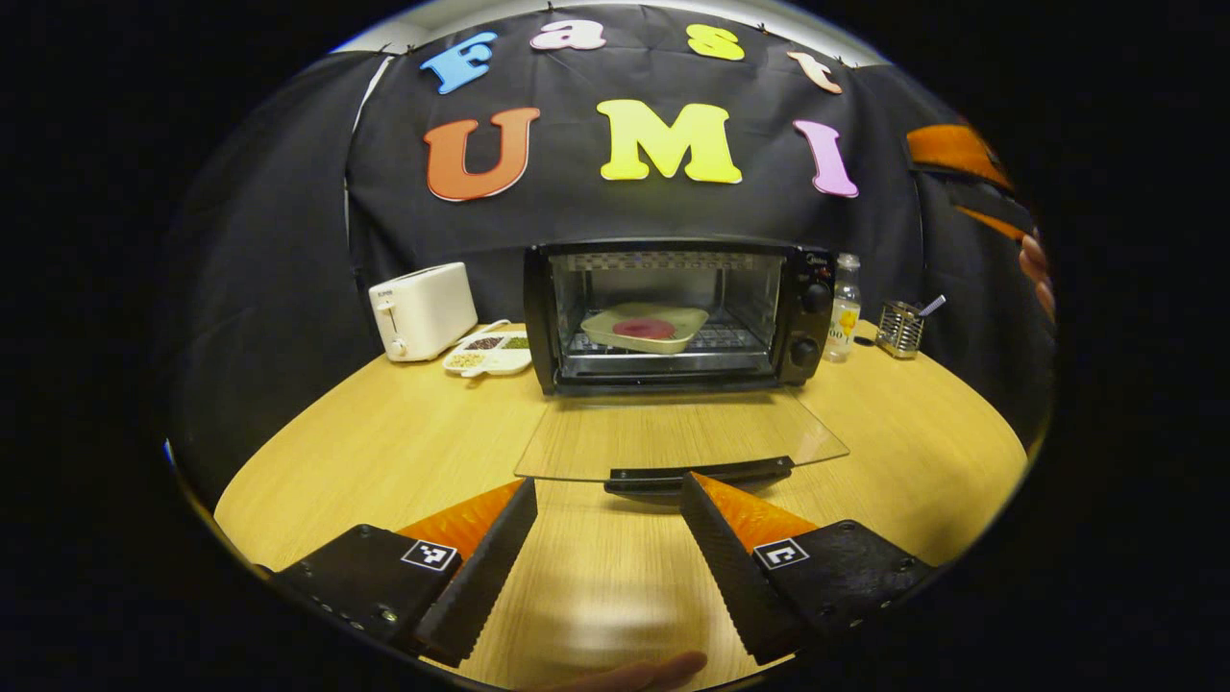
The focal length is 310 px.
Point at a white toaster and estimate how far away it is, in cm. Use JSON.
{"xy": [420, 301], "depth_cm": 42.1}
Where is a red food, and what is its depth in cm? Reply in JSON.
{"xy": [642, 328], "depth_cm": 37.8}
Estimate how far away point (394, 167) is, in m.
0.513
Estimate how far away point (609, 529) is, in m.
0.184
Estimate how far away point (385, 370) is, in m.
0.438
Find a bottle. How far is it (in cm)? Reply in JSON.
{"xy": [848, 299], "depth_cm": 35.1}
